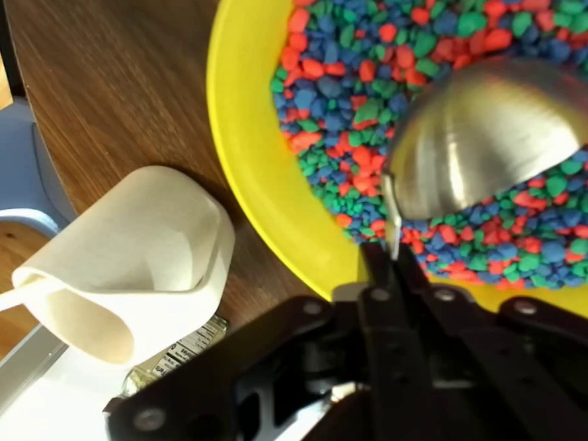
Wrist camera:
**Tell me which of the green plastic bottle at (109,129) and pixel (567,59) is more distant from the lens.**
not in the image

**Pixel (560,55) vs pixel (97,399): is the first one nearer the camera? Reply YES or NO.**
YES

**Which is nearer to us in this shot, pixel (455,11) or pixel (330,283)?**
pixel (455,11)

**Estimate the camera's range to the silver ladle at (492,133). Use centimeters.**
12.6 cm

